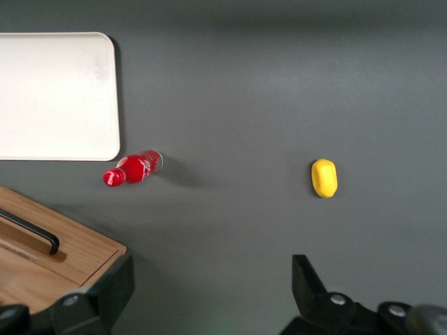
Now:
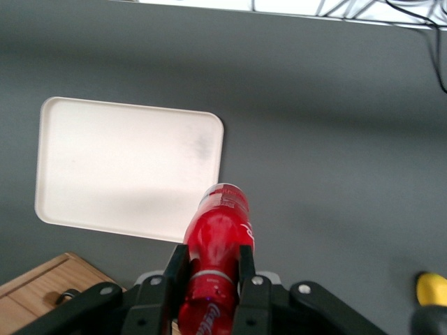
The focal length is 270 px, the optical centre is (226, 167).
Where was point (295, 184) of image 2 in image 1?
[189, 92]
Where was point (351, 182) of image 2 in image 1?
[241, 83]
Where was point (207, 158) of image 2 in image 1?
[106, 79]
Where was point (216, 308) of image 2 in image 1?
moved
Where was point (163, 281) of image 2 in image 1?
on the gripper
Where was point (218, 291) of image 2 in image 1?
moved
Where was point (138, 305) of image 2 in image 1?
on the gripper
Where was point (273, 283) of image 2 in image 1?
on the gripper
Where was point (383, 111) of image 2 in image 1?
[264, 9]
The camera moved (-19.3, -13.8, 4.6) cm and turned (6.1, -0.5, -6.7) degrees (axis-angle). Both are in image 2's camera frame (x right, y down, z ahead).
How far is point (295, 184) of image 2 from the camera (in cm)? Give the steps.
Same point in image 1: (189, 92)
Lens distortion: small
Corrected for the turn = (189, 92) rotated by (-6.1, 0.5, 6.7) degrees = (199, 119)
Parallax in x = 199 − 295 = -96 px
Pixels from centre = 199 − 226 = -27 px
Depth = (focal length × move right − pixels from centre × move ahead) ÷ parallax = (270 × (-19.3) − (-27) × 4.6) ÷ (-96) = (-5211 − (-124.2)) ÷ (-96) = -5086.8 ÷ (-96) = 53.0 cm
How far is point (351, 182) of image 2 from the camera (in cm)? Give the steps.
Same point in image 1: (241, 83)
Lens distortion: small
Corrected for the turn = (241, 83) rotated by (-6.1, 0.5, 6.7) degrees = (251, 116)
Parallax in x = 251 − 351 = -100 px
Pixels from centre = 251 − 226 = 25 px
Depth = (focal length × move right − pixels from centre × move ahead) ÷ parallax = (270 × (-19.3) − 25 × 4.6) ÷ (-100) = (-5211 − 115) ÷ (-100) = -5326 ÷ (-100) = 53.3 cm
